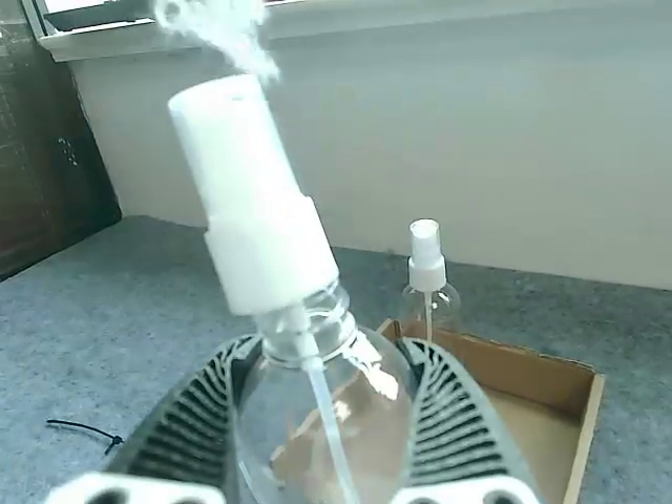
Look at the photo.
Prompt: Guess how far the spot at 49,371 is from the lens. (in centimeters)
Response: 44.0 centimeters from the camera.

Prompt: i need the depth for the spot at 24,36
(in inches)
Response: It's about 23.6 inches away.

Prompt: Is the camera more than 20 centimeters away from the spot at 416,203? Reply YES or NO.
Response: YES

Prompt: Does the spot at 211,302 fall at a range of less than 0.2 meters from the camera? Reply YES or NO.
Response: NO

